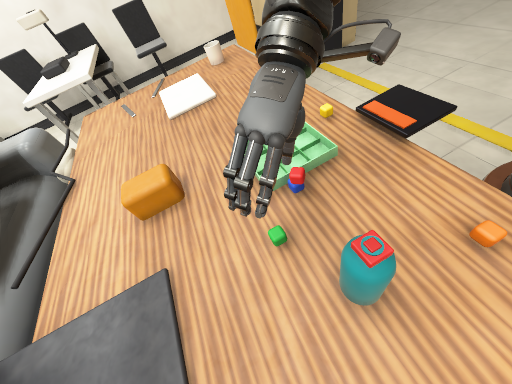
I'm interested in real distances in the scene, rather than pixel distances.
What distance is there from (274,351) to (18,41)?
4685 millimetres

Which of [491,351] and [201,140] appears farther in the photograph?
[201,140]

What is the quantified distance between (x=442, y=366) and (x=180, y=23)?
4.596 metres

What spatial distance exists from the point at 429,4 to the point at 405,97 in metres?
3.429

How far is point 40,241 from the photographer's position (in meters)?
0.697

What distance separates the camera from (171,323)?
43.3 cm

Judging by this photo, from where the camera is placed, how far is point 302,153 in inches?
24.66

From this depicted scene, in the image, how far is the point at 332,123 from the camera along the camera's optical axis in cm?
69.4

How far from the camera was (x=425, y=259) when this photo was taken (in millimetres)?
399

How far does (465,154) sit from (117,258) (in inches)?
73.47

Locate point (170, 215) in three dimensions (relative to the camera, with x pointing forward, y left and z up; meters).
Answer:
(0.634, 0.245, -0.067)

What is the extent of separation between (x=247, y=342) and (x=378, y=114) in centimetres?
63.0

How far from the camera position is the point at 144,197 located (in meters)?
0.599

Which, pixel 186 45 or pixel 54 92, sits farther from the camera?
pixel 186 45

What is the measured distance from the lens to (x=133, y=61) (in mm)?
3585

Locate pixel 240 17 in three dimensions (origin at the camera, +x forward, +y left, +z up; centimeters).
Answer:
(192.5, 13.5, 151.8)

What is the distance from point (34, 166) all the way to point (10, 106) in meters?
3.562

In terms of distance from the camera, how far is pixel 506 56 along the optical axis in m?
1.798

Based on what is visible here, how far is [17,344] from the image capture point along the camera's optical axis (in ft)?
2.185

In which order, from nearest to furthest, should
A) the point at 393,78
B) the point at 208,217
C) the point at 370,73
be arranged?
the point at 208,217
the point at 393,78
the point at 370,73

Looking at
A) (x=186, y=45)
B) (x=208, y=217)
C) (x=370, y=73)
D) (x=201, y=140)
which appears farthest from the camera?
(x=186, y=45)

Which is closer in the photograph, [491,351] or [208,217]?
[491,351]

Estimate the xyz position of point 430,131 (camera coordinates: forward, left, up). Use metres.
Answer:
(1.534, -1.210, 0.420)
